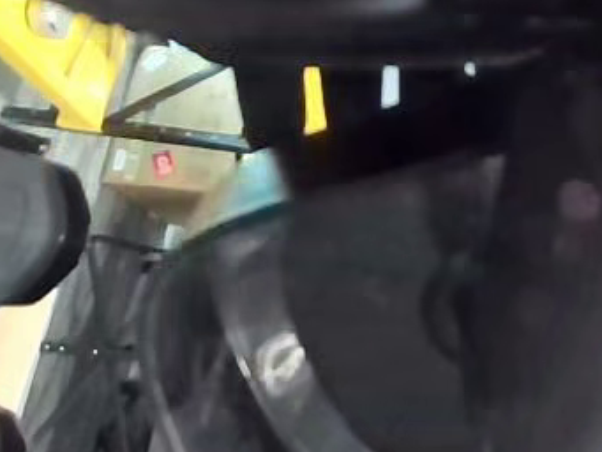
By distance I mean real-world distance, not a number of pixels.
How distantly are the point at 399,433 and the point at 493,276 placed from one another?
0.06 metres

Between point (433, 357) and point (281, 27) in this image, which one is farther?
point (433, 357)

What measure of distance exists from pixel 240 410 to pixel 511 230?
0.07 metres

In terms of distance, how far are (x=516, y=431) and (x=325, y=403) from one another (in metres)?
0.05

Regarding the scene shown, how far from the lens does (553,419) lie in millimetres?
63

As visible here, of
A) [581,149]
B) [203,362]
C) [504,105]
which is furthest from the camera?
[203,362]

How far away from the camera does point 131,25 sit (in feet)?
0.20

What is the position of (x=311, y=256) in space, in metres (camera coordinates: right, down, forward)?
(0.002, 0.005, 0.092)

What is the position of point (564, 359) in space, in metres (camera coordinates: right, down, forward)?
(0.030, 0.015, 0.059)

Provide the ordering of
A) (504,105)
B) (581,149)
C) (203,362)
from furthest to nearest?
(203,362) → (504,105) → (581,149)

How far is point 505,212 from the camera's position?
67 millimetres

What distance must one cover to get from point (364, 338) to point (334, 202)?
35 millimetres

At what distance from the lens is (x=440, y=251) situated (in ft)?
0.28

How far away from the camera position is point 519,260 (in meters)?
0.06

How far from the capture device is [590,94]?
0.159 ft

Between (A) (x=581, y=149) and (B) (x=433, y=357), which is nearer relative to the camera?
(A) (x=581, y=149)

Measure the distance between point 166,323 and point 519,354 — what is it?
5.7 centimetres

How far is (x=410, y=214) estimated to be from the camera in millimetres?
81

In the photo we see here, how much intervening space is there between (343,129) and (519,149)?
0.122ft

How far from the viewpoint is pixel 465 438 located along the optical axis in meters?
0.11

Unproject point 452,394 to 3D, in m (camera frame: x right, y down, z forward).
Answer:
(0.031, 0.035, 0.108)

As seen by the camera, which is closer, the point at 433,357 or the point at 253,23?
the point at 253,23

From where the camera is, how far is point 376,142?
8.5cm
